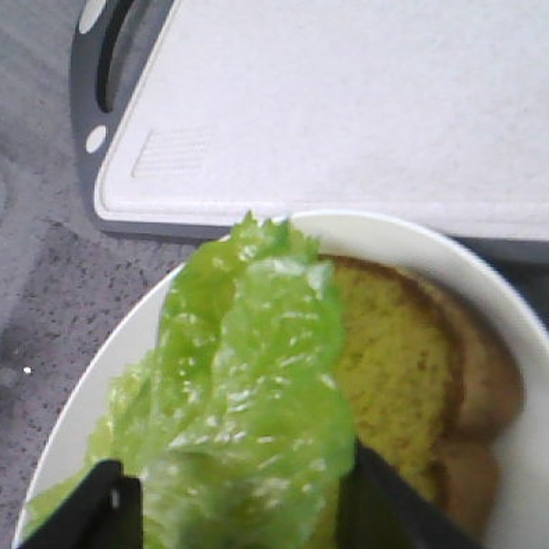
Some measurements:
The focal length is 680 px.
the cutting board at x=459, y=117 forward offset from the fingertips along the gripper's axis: 3.9 in
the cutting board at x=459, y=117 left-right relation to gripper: right
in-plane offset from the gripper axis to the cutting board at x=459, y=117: 2.4 in right and 2.2 in up
